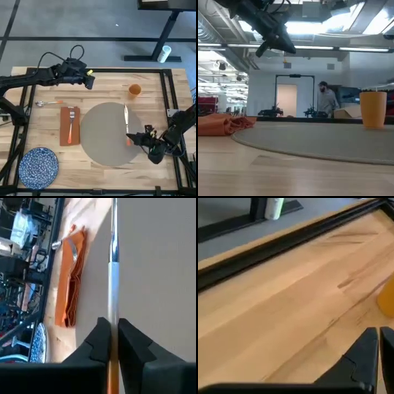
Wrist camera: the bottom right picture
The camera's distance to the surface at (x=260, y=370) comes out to 1.0 ft.
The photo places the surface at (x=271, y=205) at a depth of 4.9 ft.
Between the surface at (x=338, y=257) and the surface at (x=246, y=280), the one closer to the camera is the surface at (x=246, y=280).
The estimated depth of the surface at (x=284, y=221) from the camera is 5.4 ft.
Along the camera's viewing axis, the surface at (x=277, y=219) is 5.3 ft out.
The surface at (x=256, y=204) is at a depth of 4.8 ft.
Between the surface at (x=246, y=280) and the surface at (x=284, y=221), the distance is 4.4 ft.
